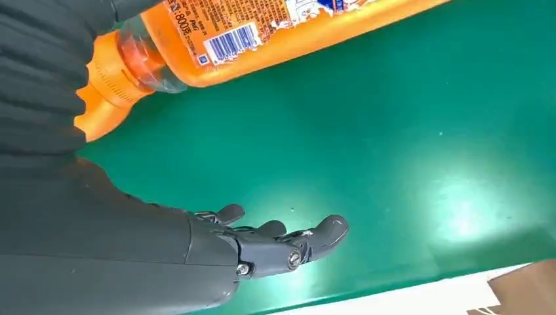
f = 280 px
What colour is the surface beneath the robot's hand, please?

Green, and slightly shiny.

Point <530, 90> is how far from the camera (cm)?

Approximately 30.0 cm.

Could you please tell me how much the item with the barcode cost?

I'm sorry, but the photo doesn't show what it cost.

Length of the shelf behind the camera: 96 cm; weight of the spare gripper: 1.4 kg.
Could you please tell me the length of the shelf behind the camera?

It is 96 cm.

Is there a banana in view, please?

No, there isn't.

